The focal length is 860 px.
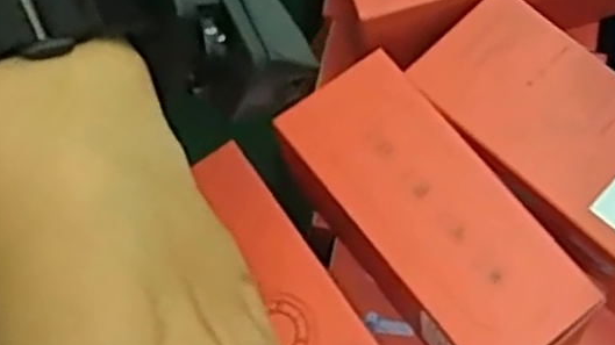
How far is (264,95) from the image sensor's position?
0.275 m

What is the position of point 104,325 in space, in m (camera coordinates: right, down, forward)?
(-0.052, 0.040, 0.229)

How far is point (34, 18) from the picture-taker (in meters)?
0.254

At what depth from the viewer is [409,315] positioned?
0.499m

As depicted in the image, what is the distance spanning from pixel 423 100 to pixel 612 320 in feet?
0.549

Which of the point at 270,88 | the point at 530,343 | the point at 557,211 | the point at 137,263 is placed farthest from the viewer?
the point at 557,211

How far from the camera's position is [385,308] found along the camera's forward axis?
50.5 cm

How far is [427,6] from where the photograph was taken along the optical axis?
19.92 inches

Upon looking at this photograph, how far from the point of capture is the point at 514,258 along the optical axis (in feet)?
1.370

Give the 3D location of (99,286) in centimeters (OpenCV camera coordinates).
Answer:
(-5.3, 3.0, 23.3)

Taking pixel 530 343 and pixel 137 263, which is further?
pixel 530 343

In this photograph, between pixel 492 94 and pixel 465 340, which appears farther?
pixel 492 94

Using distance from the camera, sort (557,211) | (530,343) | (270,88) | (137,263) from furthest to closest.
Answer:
1. (557,211)
2. (530,343)
3. (270,88)
4. (137,263)

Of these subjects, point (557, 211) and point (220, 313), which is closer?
point (220, 313)

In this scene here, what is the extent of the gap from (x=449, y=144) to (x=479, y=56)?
0.062 metres

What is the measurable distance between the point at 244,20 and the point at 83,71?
0.158ft

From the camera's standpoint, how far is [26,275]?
9.19 inches

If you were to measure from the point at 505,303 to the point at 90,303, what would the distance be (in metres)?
0.235

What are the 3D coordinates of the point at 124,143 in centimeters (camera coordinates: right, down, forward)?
(-4.9, -0.8, 24.6)

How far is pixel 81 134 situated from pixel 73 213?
22mm

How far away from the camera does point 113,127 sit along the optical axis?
0.812 feet

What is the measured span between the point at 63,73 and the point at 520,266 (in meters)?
0.248

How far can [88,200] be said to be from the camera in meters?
0.239
